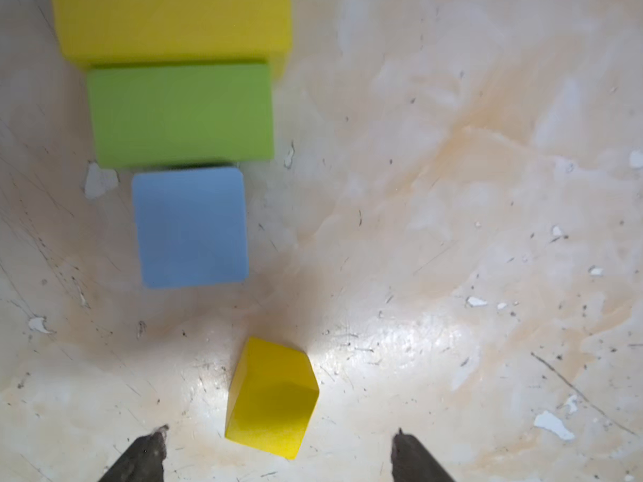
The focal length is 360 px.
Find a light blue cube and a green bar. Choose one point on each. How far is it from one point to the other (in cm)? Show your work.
Light blue cube: pixel (192, 228), depth ~ 10.0 cm
Green bar: pixel (182, 116), depth ~ 9.8 cm
Difference in the image plane ~ 2.9 cm
Depth difference = 10.0 - 9.8 = 0.2 cm
Total distance = sqrt(difference in the image plane**2 + depth difference**2) = sqrt(2.9**2 + 0.2**2) = 2.9 cm
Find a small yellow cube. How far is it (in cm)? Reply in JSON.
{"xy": [272, 398], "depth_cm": 11.4}
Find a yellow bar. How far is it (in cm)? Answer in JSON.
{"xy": [168, 2], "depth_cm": 8.8}
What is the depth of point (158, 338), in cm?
13.4
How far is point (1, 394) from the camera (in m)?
0.134
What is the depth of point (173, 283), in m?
0.102
